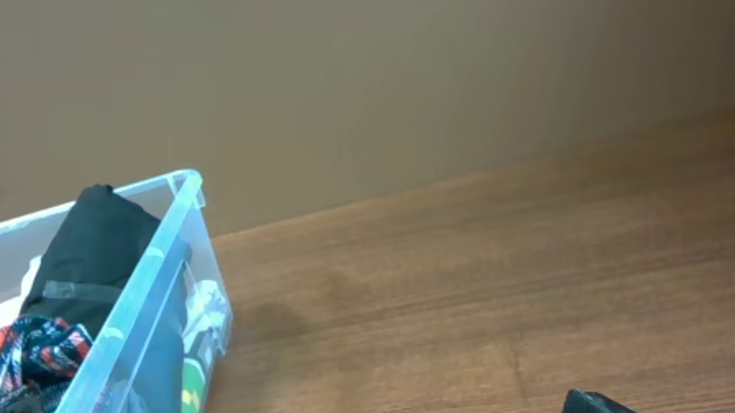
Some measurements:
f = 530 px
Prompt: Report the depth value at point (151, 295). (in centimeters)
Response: The camera is 29.0 cm from point (151, 295).

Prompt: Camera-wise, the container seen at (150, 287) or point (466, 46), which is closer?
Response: The container seen at (150, 287), it seems.

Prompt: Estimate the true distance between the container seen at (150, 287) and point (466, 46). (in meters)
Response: Around 0.410 m, point to point.

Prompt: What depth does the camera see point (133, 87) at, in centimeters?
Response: I'd say 55.8 cm.

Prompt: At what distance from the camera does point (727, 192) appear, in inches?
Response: It's roughly 18.6 in from the lens.

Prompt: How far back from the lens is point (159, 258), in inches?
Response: Looks like 12.3 in.

